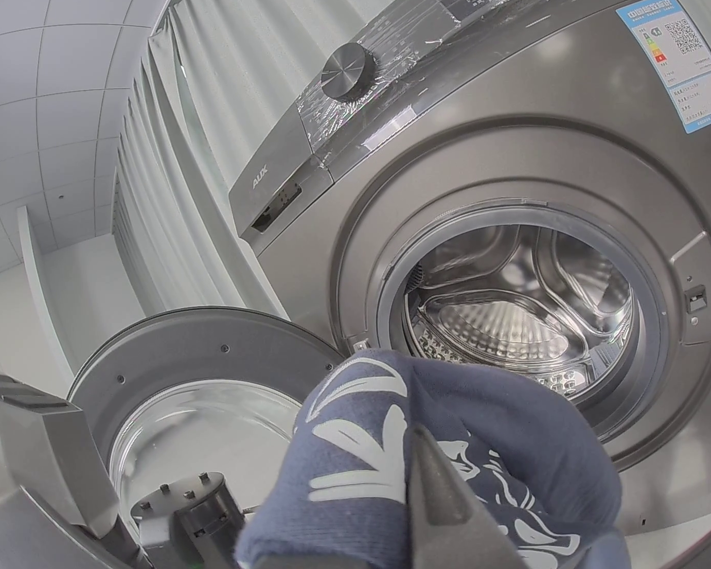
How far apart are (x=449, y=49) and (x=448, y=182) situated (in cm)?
11.7

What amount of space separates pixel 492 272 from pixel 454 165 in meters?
0.348

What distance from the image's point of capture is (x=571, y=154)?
155mm

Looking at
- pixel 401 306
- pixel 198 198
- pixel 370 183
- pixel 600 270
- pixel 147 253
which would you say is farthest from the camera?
pixel 147 253

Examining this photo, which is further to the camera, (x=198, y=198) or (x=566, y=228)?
(x=198, y=198)

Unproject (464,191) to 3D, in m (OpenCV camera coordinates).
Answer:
(0.097, -0.085, 0.221)

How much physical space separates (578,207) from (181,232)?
1831 millimetres

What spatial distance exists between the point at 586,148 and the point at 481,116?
0.089 metres

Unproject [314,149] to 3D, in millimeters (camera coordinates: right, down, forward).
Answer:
(-47, -145, 271)

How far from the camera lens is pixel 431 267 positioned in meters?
0.585

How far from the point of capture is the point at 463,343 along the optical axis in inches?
23.09

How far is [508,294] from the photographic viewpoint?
49.1 centimetres

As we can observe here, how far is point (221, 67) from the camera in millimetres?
1012

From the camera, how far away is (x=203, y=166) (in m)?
1.222

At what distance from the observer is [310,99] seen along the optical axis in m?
0.263

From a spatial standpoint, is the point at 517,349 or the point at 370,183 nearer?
the point at 370,183

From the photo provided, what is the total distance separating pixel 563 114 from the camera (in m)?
0.144

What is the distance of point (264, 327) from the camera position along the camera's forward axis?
31.3 cm

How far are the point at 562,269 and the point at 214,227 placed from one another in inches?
57.10

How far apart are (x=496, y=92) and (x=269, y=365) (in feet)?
1.167

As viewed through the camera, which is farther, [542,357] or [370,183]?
[542,357]

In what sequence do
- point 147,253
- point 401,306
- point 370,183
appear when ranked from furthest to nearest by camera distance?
point 147,253 > point 401,306 > point 370,183

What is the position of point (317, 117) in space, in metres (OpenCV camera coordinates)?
(-0.045, -0.181, 0.261)
